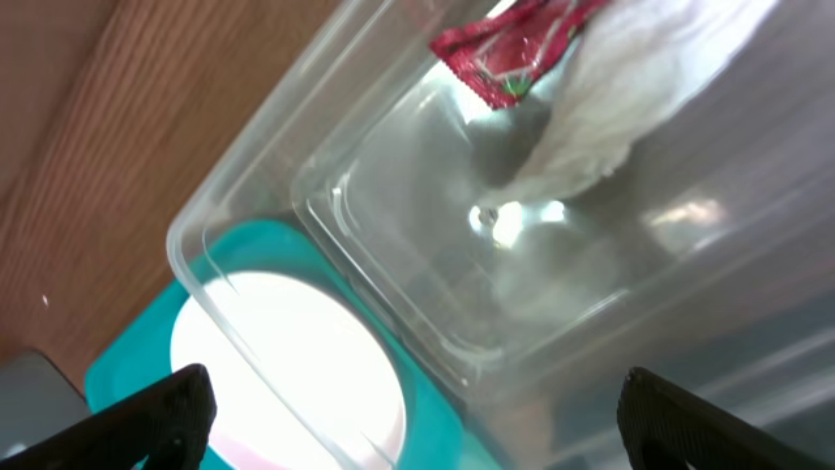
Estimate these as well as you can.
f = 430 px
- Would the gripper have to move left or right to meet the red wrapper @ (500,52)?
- I'd say right.
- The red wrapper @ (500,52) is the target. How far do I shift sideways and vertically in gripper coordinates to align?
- Move the gripper 3.9 cm right and 6.6 cm up.
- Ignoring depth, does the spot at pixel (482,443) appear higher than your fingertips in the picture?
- No.
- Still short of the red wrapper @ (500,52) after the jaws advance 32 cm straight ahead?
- no
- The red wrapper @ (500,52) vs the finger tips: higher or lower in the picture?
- The red wrapper @ (500,52) is higher in the picture.
